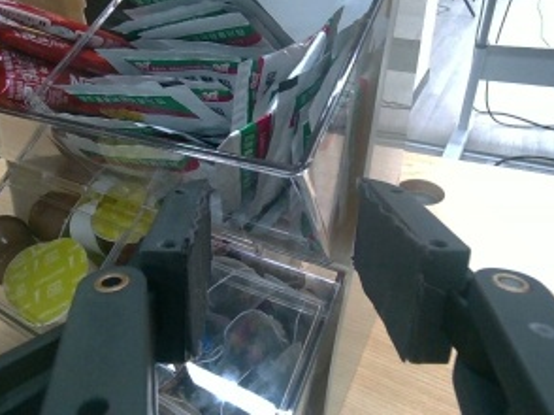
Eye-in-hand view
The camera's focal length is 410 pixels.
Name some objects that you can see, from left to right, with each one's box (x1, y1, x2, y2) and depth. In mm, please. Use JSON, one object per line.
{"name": "yellow coffee capsule", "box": [4, 238, 89, 326], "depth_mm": 246}
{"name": "brown coffee capsule", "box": [28, 191, 79, 241], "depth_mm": 308}
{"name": "yellow coffee capsule", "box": [92, 183, 155, 243], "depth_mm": 282}

